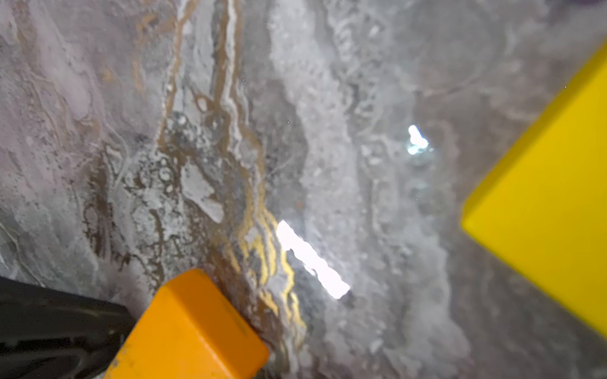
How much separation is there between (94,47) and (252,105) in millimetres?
53

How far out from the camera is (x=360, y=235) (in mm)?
78

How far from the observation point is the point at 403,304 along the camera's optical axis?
77 millimetres

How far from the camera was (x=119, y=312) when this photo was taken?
0.10 m

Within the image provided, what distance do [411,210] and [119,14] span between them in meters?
0.08

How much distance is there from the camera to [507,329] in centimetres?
7.1

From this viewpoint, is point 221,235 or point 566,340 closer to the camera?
point 566,340

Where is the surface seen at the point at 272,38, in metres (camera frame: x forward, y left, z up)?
(0.078, 0.007, 0.029)

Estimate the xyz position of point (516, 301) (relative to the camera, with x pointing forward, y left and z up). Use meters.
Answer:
(0.069, -0.036, -0.018)

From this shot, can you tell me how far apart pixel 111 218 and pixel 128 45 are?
0.05 meters

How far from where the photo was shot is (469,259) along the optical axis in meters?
0.07

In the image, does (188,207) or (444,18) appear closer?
(444,18)

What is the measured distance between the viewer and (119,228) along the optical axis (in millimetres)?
105

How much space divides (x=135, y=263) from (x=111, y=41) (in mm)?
59

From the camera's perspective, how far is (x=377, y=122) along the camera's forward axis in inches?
2.87

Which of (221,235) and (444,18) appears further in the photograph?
(221,235)

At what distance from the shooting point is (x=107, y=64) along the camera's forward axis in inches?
3.78

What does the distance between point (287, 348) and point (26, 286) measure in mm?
71

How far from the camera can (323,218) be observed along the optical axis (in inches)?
3.15

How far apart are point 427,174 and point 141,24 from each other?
0.245ft

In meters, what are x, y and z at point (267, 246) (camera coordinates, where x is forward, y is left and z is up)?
(0.086, 0.009, -0.012)
